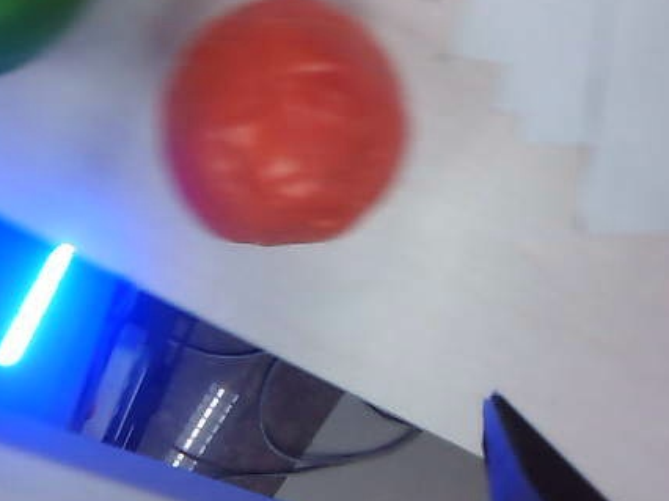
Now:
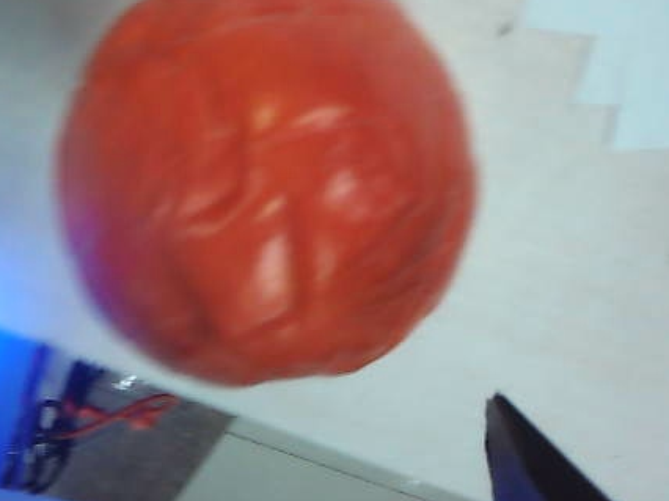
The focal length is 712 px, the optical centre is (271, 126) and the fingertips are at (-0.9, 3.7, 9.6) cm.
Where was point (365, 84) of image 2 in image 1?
[336, 53]
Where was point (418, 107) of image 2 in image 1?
[367, 67]
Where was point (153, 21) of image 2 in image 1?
[224, 25]
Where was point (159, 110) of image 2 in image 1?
[224, 66]
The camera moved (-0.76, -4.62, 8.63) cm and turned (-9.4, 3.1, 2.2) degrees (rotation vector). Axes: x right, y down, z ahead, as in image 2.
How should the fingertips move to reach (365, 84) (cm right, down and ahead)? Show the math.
Same point in image 1: (336, 53)
Lens distortion: small
Corrected for the turn = (336, 53) rotated by (9.4, -3.1, -2.2) degrees = (293, -69)
Shift in y = -69 - 84 = -153 px
Pixels from centre = -69 - 126 = -195 px
Depth = (focal length * move down - pixels from centre * move ahead) / shift = (712 * (-4.62) - (-195) * 8.63) / (-153) = (-3289.44 - (-1682.85)) / (-153) = -1606.59 / (-153) = 10.5 cm
Right of the camera = (x - centre x) * depth / focal length = (365 - 271) * 10.5 / 712 = 1.4 cm
Down from the camera = (y - centre y) * depth / focal length = (84 - 126) * 10.5 / 712 = -0.6 cm
Offset = (right, down, depth) - fingertips = (1.4, -0.6, 10.5) - (-0.9, 3.7, 9.6) = (2.3, -4.3, 0.9) cm
If I closed now, would that point be between the fingertips? no
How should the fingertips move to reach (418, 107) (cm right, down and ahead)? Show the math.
Same point in image 1: (367, 67)
Lens distortion: small
Corrected for the turn = (367, 67) rotated by (9.4, -3.1, -2.2) degrees = (325, -56)
Shift in y = -56 - 107 = -163 px
Pixels from centre = -56 - 126 = -182 px
Depth = (focal length * move down - pixels from centre * move ahead) / shift = (712 * (-4.62) - (-182) * 8.63) / (-163) = (-3289.44 - (-1570.66)) / (-163) = -1718.78 / (-163) = 10.5 cm
Right of the camera = (x - centre x) * depth / focal length = (418 - 271) * 10.5 / 712 = 2.2 cm
Down from the camera = (y - centre y) * depth / focal length = (107 - 126) * 10.5 / 712 = -0.3 cm
Offset = (right, down, depth) - fingertips = (2.2, -0.3, 10.5) - (-0.9, 3.7, 9.6) = (3.1, -4.0, 0.9) cm
If I closed now, would that point be between the fingertips? no
